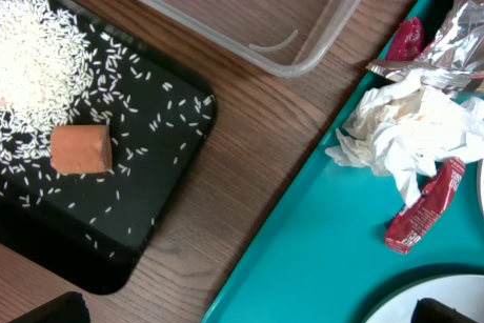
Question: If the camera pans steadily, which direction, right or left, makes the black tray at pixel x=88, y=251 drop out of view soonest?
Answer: Right.

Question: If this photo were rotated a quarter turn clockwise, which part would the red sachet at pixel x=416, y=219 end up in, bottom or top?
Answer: Bottom.

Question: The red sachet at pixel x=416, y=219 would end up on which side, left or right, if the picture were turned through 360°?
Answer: Right.

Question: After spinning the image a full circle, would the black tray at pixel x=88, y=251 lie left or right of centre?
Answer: Left.

